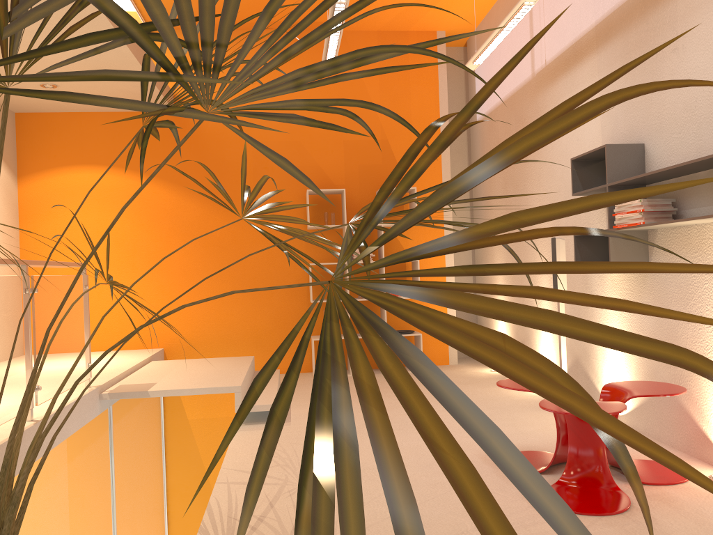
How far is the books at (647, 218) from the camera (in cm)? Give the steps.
Opposite edges: (615, 219), (672, 214)
True span ≈ 33.5 cm
Span in the image = sqrt((672 - 615)^2 + (219 - 214)^2) = 57 px
Focal length ≈ 620 px
Depth = focal length * true span / span in the image = 620 * 33.5 / 57 = 364.4 cm
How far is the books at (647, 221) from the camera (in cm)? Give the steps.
Opposite edges: (616, 225), (671, 217)
True span ≈ 32.8 cm
Span in the image = sqrt((671 - 616)^2 + (225 - 217)^2) = 56 px
Depth = focal length * true span / span in the image = 620 * 32.8 / 56 = 363.1 cm
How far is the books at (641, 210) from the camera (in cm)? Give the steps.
Opposite edges: (613, 213), (676, 212)
True span ≈ 36.6 cm
Span in the image = sqrt((676 - 613)^2 + (213 - 212)^2) = 63 px
Depth = focal length * true span / span in the image = 620 * 36.6 / 63 = 360.2 cm
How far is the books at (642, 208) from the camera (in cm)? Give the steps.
Opposite edges: (614, 209), (674, 207)
True span ≈ 35.5 cm
Span in the image = sqrt((674 - 614)^2 + (209 - 207)^2) = 60 px
Depth = focal length * true span / span in the image = 620 * 35.5 / 60 = 366.8 cm
